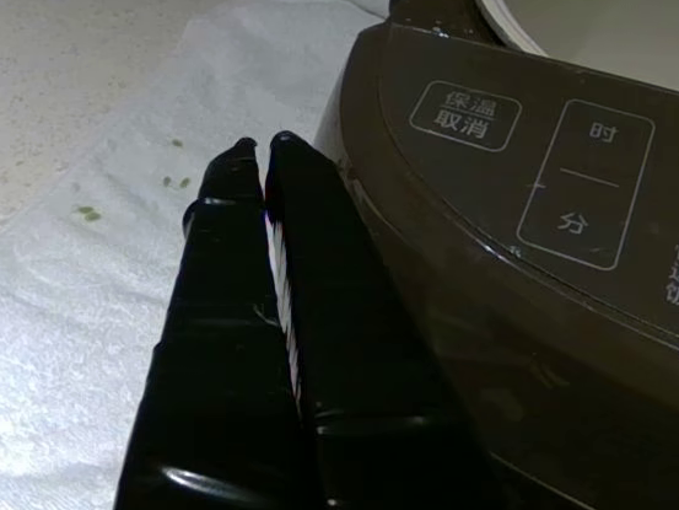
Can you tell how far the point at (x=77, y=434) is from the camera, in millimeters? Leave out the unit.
338
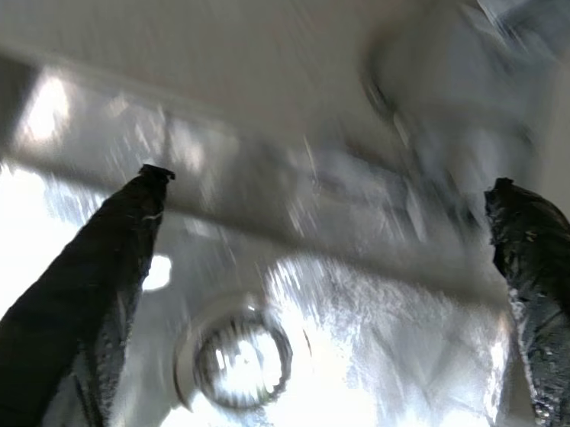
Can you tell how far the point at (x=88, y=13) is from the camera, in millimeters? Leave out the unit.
209
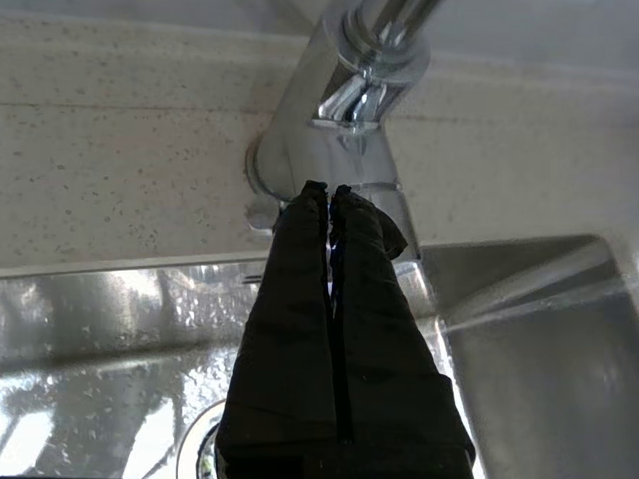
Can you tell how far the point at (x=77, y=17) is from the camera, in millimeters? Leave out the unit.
219
